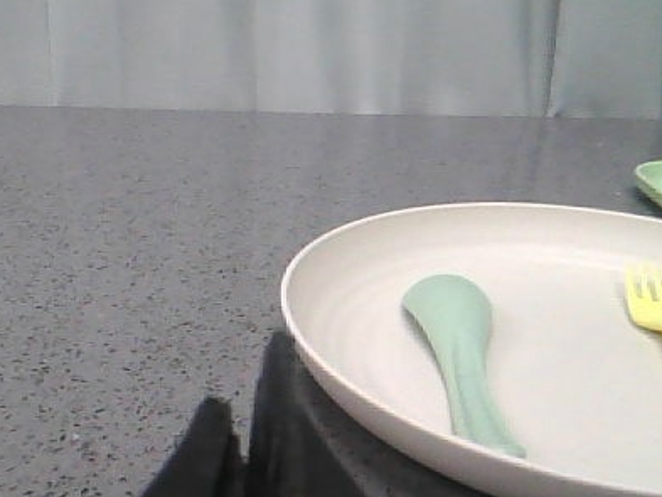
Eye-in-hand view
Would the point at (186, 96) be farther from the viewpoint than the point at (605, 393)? yes
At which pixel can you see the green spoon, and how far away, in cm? (462, 351), 30.9 centimetres
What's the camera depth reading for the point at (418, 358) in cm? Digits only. 32.5
